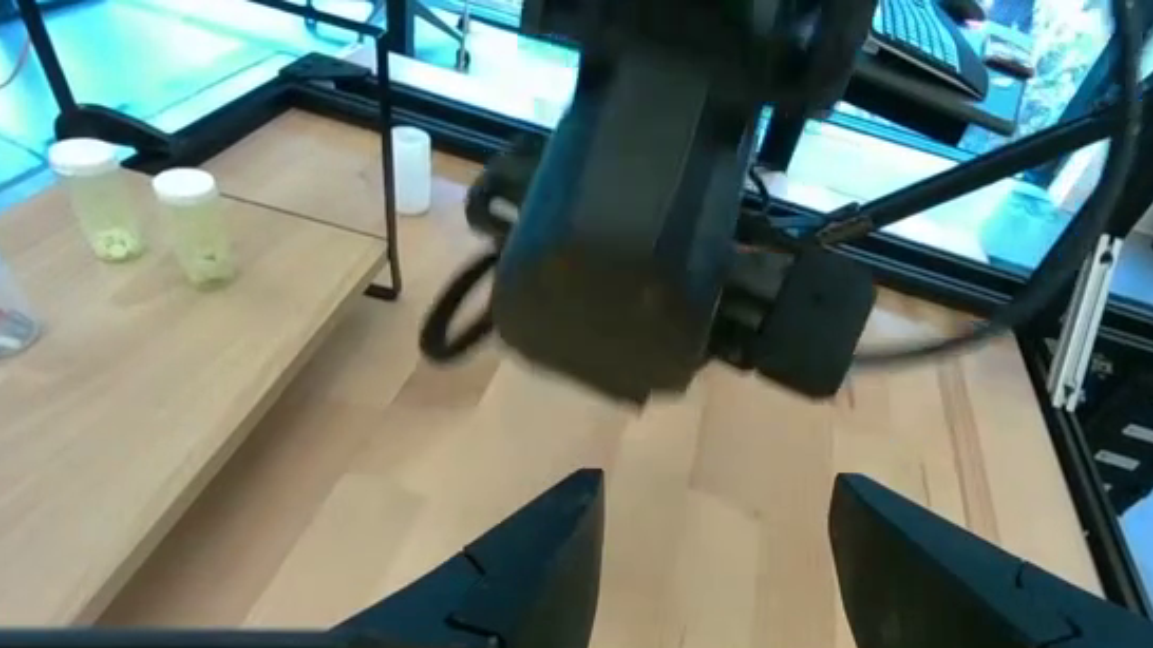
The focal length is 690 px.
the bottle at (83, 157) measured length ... 6.4 centimeters.
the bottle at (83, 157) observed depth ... 34.1 centimeters.
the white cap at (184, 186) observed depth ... 34.2 centimeters.
